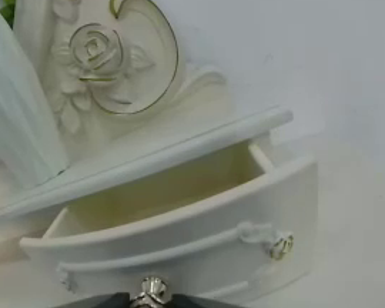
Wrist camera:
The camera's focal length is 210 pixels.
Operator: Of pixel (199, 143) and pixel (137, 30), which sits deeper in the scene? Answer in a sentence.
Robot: Pixel (137, 30) is the farther one.
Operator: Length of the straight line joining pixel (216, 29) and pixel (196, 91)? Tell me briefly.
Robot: ~0.072 m
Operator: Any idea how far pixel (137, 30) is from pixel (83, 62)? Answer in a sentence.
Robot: The distance is about 0.067 m.
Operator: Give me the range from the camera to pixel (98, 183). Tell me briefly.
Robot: 0.126 m or so.
